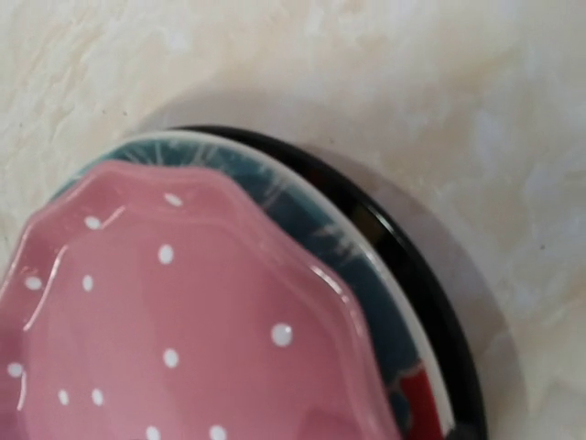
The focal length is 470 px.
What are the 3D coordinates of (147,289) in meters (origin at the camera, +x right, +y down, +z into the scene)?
(-0.048, 0.024, 0.156)

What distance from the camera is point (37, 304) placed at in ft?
0.613

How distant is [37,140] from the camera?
260mm

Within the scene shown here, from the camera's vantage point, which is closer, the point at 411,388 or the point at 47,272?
the point at 411,388

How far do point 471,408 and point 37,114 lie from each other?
0.909ft

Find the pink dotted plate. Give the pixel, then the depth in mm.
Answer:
[183,339], 146 mm

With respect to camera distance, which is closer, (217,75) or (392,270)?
(392,270)

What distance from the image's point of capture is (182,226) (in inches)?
5.85

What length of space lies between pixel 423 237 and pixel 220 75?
4.36 inches

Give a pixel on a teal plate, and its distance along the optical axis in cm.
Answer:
(302, 220), 12.9 cm

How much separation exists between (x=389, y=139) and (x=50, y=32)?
0.233 meters

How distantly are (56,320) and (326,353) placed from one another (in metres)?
0.124

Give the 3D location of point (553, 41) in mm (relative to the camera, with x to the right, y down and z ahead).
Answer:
(87, -58, 135)

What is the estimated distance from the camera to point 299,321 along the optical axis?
0.419 feet

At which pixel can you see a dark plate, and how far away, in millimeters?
[403,257], 124 millimeters

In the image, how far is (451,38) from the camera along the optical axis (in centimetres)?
15.1

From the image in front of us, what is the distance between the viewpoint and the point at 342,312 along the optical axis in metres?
0.117

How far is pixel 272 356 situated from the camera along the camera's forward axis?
0.130 metres

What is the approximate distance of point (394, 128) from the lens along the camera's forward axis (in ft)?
0.521

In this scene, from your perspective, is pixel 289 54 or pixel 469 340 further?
pixel 289 54
